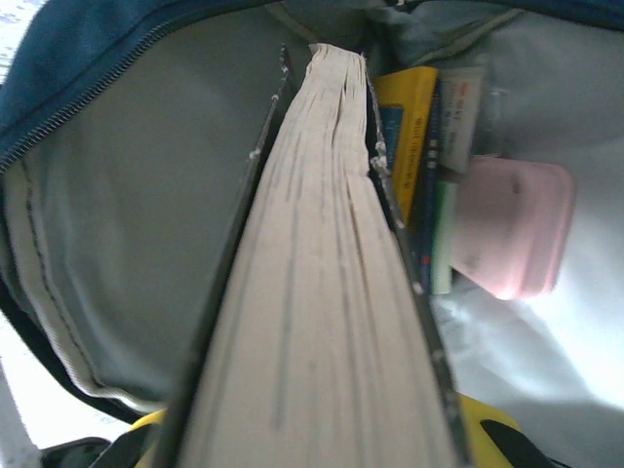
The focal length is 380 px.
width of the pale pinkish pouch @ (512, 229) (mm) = 74
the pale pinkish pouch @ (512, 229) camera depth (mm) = 249
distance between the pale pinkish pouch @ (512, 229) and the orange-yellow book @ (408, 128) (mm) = 130
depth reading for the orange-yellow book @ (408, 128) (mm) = 331
